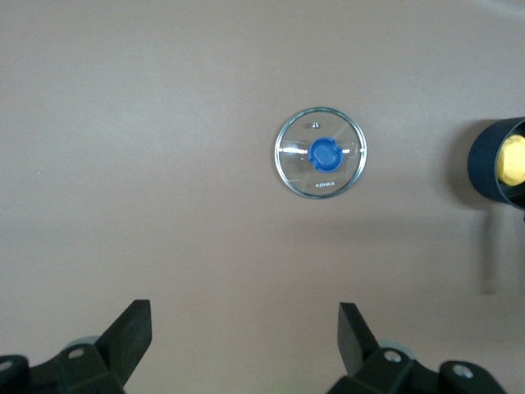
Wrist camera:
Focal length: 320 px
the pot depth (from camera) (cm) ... 58.0
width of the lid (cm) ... 17.4
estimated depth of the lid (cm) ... 55.7
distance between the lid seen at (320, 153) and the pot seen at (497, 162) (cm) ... 33.2
